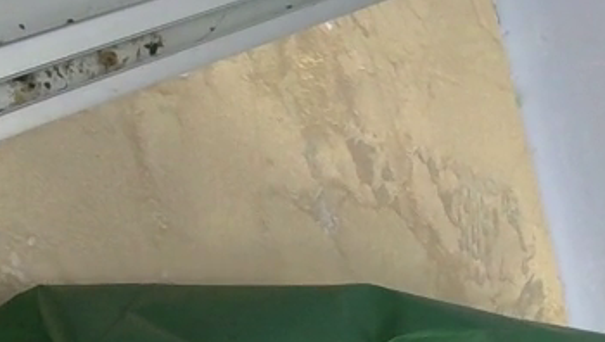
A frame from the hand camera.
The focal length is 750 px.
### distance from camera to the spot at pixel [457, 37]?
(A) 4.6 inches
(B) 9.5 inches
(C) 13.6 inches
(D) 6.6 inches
(C)

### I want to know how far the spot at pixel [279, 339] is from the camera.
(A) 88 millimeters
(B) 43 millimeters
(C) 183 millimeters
(C)

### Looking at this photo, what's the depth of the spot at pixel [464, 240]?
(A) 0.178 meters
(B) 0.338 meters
(B)

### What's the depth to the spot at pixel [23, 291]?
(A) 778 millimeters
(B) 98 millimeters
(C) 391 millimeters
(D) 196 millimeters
(D)

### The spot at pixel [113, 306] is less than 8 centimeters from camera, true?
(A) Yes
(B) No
(B)

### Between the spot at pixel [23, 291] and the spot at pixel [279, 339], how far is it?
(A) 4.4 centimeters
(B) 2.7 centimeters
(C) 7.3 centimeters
(C)

